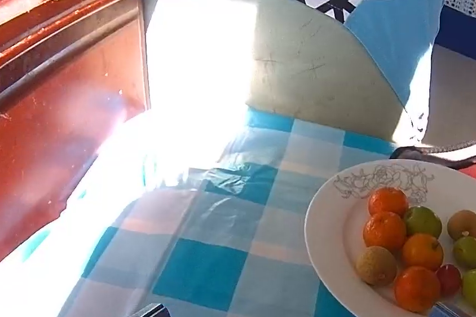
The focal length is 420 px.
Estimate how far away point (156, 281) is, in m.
0.281
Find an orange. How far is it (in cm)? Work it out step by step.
Pixel: (421, 250)
Endpoints: (402, 247), (443, 254)
Span in pixels = sqrt((443 - 402)^2 + (254 - 247)^2) = 42 px
Real span: about 3.0 cm
Depth = focal length * real span / span in pixels = 420 * 3.0 / 42 = 30.0 cm
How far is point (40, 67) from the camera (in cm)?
26.6
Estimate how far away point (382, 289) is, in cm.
28.7
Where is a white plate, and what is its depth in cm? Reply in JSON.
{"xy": [336, 214], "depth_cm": 33.5}
